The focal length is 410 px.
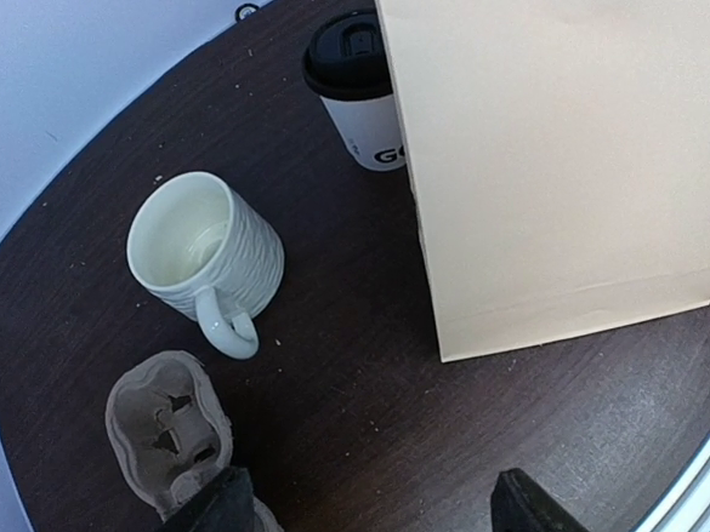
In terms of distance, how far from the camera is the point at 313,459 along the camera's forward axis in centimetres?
26.8

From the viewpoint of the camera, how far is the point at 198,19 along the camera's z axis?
19.09 inches

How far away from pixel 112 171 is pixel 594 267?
0.496 metres

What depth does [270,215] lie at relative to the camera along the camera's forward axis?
0.351m

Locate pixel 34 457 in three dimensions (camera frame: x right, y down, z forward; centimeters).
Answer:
(-34.7, 20.0, 31.2)

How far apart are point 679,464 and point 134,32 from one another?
740 millimetres

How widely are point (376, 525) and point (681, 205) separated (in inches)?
10.40

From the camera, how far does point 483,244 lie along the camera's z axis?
6.17 inches

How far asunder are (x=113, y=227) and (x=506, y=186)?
0.411 m

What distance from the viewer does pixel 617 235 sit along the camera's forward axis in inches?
6.11

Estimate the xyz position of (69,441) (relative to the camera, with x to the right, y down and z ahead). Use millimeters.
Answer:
(-284, 170, 310)

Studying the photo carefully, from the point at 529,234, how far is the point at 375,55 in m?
0.156

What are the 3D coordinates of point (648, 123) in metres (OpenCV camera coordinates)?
(0.094, -0.047, 0.102)

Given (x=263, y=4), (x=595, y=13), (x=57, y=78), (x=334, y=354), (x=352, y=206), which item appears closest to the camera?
(x=595, y=13)

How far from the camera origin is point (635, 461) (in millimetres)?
218

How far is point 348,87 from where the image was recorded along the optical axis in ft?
0.800

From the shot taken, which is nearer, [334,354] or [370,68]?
[370,68]

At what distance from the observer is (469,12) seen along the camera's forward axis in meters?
0.079

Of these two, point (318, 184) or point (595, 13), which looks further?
point (318, 184)

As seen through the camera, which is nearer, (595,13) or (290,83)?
(595,13)

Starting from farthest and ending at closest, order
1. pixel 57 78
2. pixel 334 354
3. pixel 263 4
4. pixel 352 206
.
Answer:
pixel 263 4, pixel 57 78, pixel 352 206, pixel 334 354

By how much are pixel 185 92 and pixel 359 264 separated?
334 mm

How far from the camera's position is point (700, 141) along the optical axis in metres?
0.106
